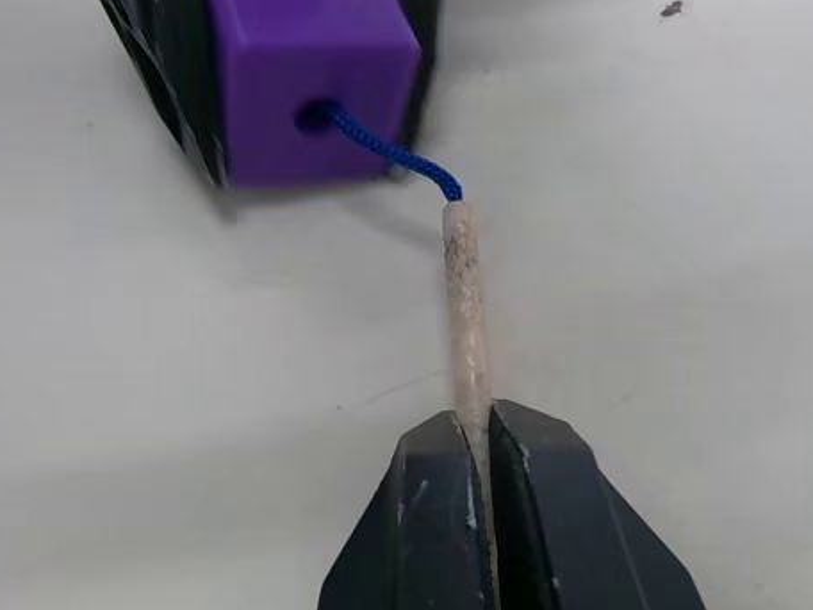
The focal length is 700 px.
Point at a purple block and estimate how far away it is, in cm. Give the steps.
Pixel: (311, 27)
Endpoints: (220, 73), (419, 53)
Span in the image = √((419 − 220)² + (73 − 53)²) = 200 px
Actual span ≈ 3.0 cm
Distance from the camera = focal length × actual span / span in the image = 700 × 3.0 / 200 = 10.5 cm
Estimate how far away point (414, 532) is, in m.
0.07
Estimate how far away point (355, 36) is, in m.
0.10
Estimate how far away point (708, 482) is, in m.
0.11
